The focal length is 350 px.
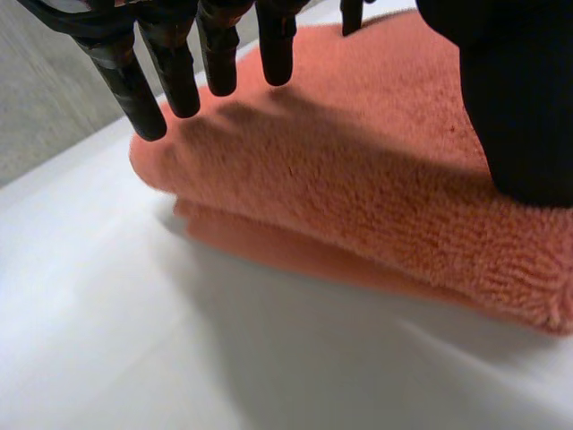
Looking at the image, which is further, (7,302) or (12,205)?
(12,205)

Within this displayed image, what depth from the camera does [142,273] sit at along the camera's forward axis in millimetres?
203

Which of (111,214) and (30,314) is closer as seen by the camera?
(30,314)

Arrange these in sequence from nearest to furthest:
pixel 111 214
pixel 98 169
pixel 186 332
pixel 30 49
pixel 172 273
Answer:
1. pixel 186 332
2. pixel 172 273
3. pixel 111 214
4. pixel 98 169
5. pixel 30 49

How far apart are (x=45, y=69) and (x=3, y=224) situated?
0.292 meters

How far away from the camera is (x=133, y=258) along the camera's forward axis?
8.52 inches

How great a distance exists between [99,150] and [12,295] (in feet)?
0.907

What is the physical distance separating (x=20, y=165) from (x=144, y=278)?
0.487 metres

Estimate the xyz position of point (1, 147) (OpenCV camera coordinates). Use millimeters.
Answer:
(-425, -105, 518)

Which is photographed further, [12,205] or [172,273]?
[12,205]

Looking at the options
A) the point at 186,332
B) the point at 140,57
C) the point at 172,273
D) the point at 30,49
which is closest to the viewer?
the point at 186,332

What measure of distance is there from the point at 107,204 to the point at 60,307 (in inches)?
4.27

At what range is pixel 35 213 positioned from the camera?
0.347 metres

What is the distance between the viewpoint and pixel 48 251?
26.3 centimetres

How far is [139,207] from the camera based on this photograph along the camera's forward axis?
0.265 m

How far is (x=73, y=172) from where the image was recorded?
418mm

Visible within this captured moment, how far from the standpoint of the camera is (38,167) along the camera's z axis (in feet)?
1.796

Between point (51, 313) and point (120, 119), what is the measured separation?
471mm

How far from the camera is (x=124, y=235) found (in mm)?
240

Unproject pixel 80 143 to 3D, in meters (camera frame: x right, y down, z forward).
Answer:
(-0.333, -0.119, 0.561)

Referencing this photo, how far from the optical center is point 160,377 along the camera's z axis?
148 mm

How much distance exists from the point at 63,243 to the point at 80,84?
0.405 m

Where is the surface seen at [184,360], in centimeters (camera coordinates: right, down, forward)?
(-4.5, 6.2, 15.3)
